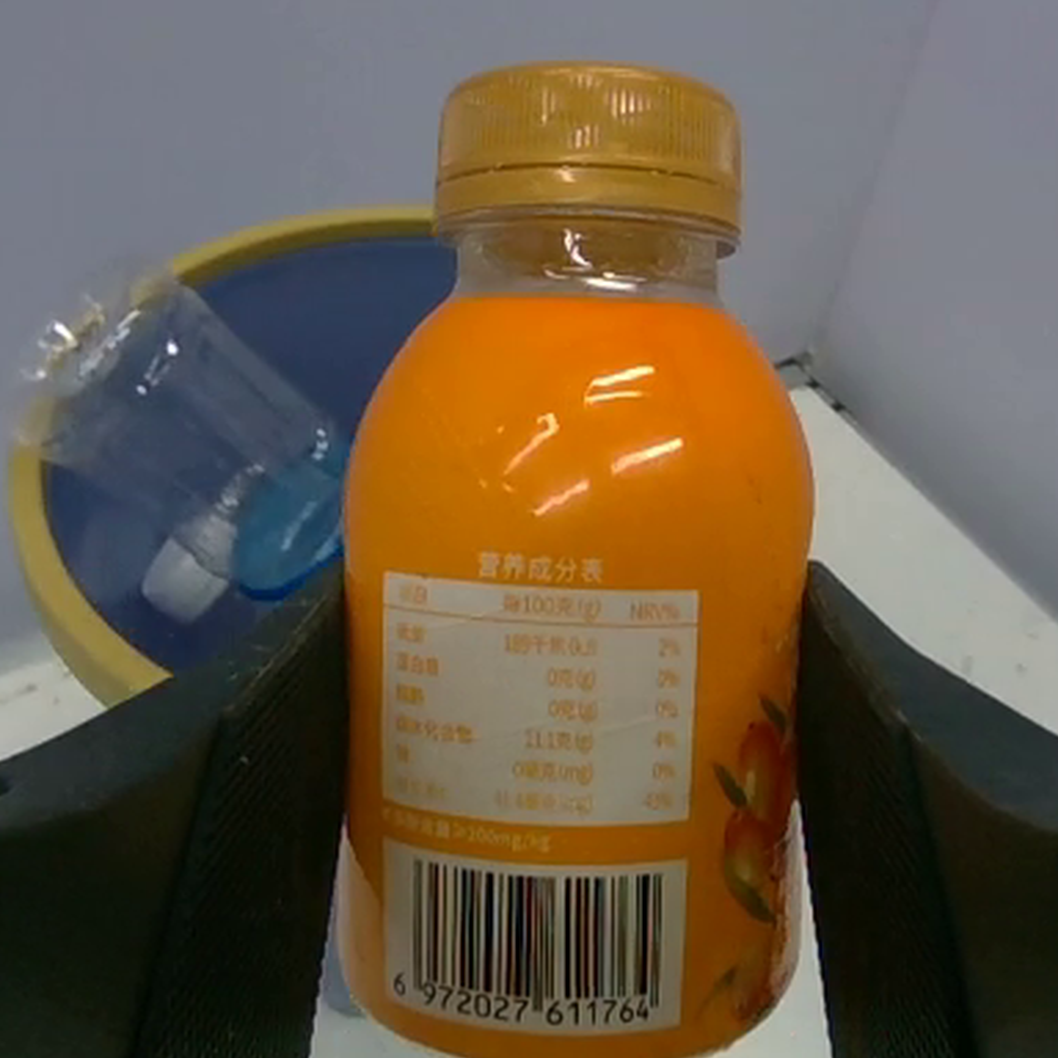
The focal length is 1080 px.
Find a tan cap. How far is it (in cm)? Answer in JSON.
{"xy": [544, 133], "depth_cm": 12.6}
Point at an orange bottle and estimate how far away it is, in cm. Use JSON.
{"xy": [579, 486], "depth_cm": 11.5}
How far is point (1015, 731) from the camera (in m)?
0.09
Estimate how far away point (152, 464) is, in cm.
33.0
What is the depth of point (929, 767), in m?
0.08
